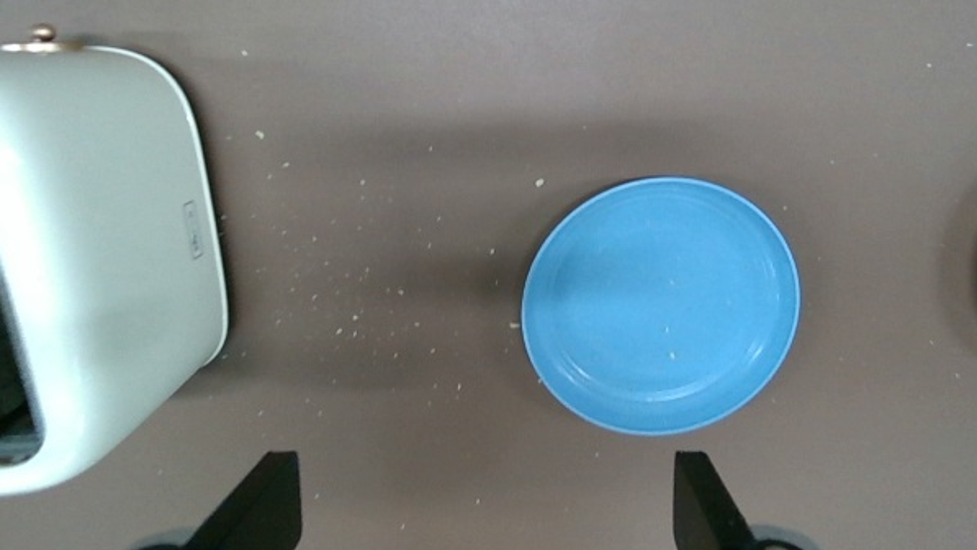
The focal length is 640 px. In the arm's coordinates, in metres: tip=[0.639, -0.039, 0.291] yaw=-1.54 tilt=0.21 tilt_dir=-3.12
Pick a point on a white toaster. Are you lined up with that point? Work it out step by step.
White toaster: pixel (115, 311)
Where the gripper would land: (515, 187)
Gap right in the picture ≈ -0.209 m
Gap up in the picture ≈ -0.032 m
Picture right, in the arm's axes = (cos(yaw), sin(yaw)) = (cos(-1.54), sin(-1.54)) = (0.031, -1.000)
Picture up, in the arm's axes = (-sin(yaw), cos(yaw)) = (1.000, 0.031)
Move = gap right × picture right + gap up × picture up = -0.209 × (0.031, -1.000) + (-0.032) × (1.000, 0.031) = (-0.038, 0.208) m
Target = tip + move = (0.639, -0.039) + (-0.038, 0.208) = (0.601, 0.169) m
Length of the move = √((-0.038)² + 0.208²) = 0.211 m
Lined up (within 0.02 m)? 0.211 ≥ 0.02, so no
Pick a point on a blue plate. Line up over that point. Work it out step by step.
Blue plate: pixel (660, 320)
Where the gripper would land: (515, 187)
Gap right in the picture ≈ 0.106 m
Gap up in the picture ≈ -0.101 m
Picture right, in the arm's axes = (cos(yaw), sin(yaw)) = (cos(-1.54), sin(-1.54)) = (0.031, -1.000)
Picture up, in the arm's axes = (-sin(yaw), cos(yaw)) = (1.000, 0.031)
Move = gap right × picture right + gap up × picture up = 0.106 × (0.031, -1.000) + (-0.101) × (1.000, 0.031) = (-0.098, -0.109) m
Target = tip + move = (0.639, -0.039) + (-0.098, -0.109) = (0.541, -0.148) m
Length of the move = √((-0.098)² + (-0.109)²) = 0.147 m
Already lined up (within 0.02 m)? 0.147 ≥ 0.02, so no
